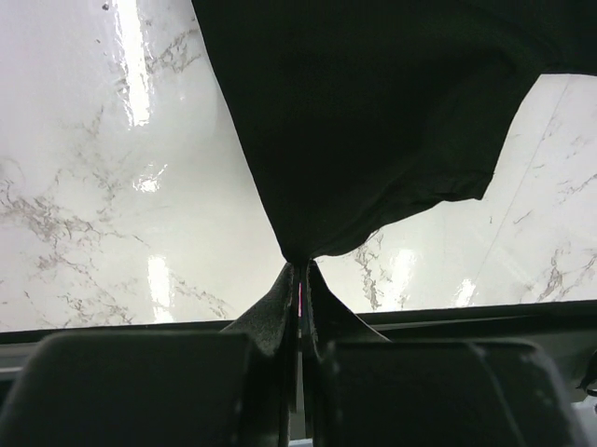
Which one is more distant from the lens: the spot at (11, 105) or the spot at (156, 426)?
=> the spot at (11, 105)
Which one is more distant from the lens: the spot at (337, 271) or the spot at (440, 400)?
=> the spot at (337, 271)
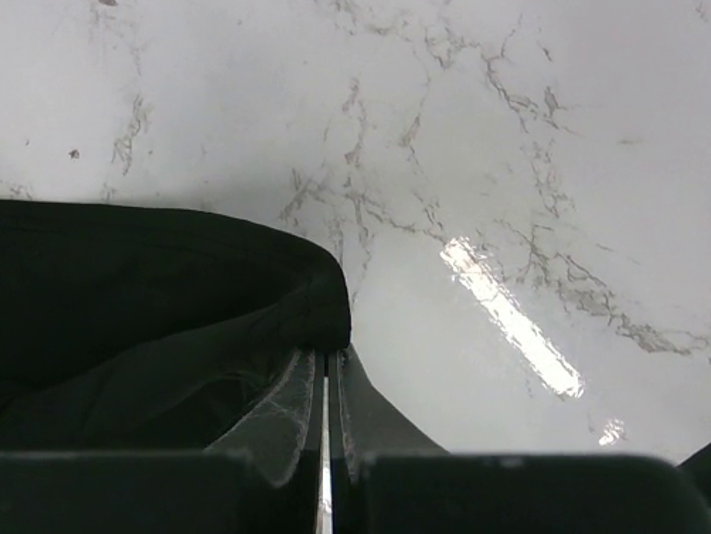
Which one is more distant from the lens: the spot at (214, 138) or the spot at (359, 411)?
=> the spot at (214, 138)
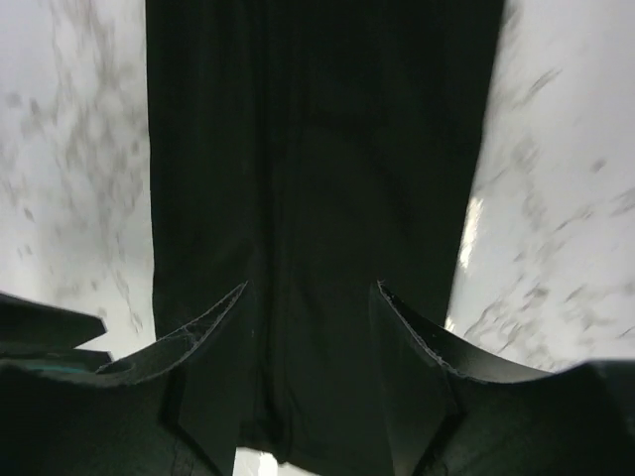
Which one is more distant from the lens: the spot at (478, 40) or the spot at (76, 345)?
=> the spot at (76, 345)
